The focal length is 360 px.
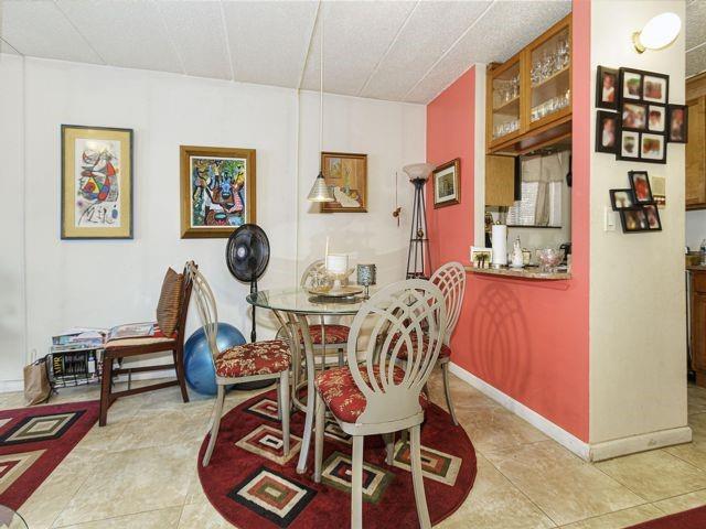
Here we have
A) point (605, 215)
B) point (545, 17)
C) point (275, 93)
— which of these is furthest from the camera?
point (275, 93)

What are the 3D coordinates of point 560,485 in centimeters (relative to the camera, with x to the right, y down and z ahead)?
(100, 106, 174)

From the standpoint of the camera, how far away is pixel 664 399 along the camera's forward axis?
2086 millimetres

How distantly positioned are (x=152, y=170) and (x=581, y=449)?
364 centimetres

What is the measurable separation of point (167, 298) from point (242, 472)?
1369mm

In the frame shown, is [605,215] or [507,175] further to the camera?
[507,175]

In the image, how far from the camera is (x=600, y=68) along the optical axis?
1906 mm

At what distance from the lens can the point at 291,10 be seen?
7.43 ft

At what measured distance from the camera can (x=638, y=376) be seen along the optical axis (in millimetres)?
2035

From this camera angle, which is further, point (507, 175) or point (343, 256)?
point (507, 175)

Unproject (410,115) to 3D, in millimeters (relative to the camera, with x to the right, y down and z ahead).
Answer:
(595, -1537, 3717)

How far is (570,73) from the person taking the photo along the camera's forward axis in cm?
213

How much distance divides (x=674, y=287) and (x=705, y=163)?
69.5 inches

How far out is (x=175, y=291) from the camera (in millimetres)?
2529

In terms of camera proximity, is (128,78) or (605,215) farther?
(128,78)

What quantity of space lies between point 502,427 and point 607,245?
1.27 meters

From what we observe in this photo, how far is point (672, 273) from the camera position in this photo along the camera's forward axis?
6.80 feet

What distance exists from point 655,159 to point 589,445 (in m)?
1.62

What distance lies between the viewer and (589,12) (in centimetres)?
191

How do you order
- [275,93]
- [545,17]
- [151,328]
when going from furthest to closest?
1. [275,93]
2. [151,328]
3. [545,17]

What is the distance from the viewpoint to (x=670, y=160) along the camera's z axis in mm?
2061

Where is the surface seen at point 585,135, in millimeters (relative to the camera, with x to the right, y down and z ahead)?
(1268, -708, 1974)

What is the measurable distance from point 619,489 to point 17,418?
3.57 metres
